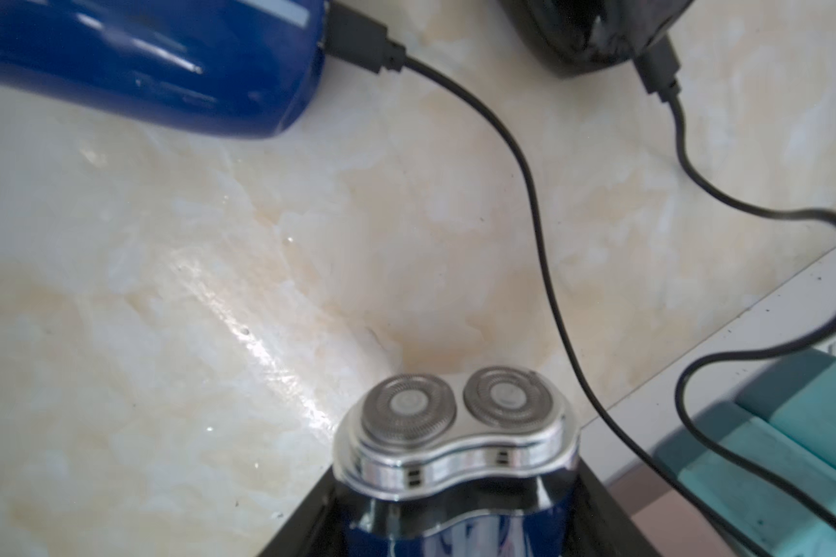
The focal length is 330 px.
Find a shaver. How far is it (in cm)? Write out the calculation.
Pixel: (456, 451)
Opposite edges: (333, 473), (577, 473)
Size in pixels = 577 - 333 = 244 px
Actual size ≈ 4.8 cm
Depth = focal length * actual size / size in pixels = 330 * 4.8 / 244 = 6.5 cm
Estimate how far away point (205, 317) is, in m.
0.099
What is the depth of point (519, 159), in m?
0.109
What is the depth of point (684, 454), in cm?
12.9
